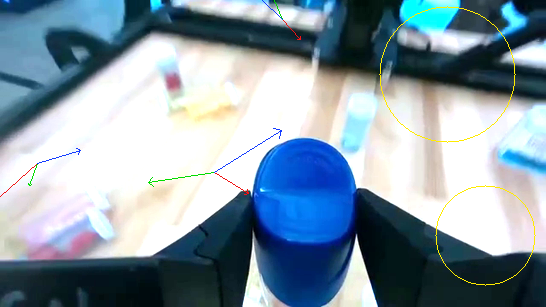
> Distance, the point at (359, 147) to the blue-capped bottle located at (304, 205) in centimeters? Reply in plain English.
The direct distance between the point at (359, 147) and the blue-capped bottle located at (304, 205) works out to 23.9 centimeters.
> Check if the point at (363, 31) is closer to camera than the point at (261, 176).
no
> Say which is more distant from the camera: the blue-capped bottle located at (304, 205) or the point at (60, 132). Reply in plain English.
Of the blue-capped bottle located at (304, 205) and the point at (60, 132), the one farther from the camera is the point at (60, 132).
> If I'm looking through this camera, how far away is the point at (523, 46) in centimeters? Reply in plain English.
Seen from the camera, the point at (523, 46) lies at a depth of 34.8 centimeters.
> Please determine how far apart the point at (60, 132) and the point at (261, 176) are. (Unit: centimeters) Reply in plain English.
Measured in 3D, the distance from the point at (60, 132) to the point at (261, 176) is 34.7 centimeters.
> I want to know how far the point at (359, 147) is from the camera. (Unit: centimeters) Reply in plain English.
The point at (359, 147) is at a depth of 31.8 centimeters.
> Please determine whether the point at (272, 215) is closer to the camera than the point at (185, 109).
yes
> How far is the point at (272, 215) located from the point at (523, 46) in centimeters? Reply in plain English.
Measured point to point, the point at (272, 215) and the point at (523, 46) are 43.6 centimeters apart.
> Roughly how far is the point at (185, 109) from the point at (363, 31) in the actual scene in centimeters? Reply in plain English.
Straight-line distance, the point at (185, 109) to the point at (363, 31): 27.6 centimeters.
